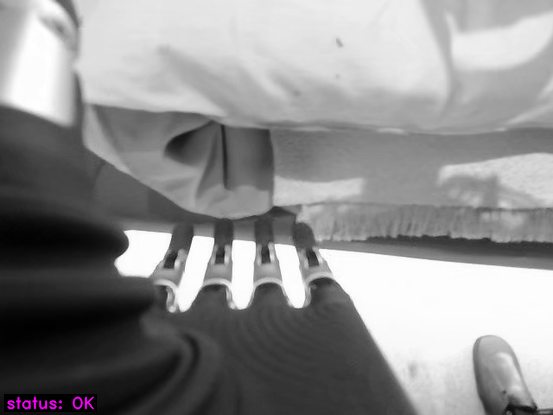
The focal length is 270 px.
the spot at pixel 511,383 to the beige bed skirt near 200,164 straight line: 0.50 meters
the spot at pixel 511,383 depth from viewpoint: 0.36 meters
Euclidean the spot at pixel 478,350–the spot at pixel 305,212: 0.35 meters
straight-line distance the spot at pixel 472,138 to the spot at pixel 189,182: 0.25 meters
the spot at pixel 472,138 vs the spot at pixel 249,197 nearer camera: The spot at pixel 472,138
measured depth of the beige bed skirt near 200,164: 0.25 meters
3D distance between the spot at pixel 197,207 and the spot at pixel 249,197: 0.06 meters
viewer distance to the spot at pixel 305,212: 0.31 meters
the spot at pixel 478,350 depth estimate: 0.40 meters
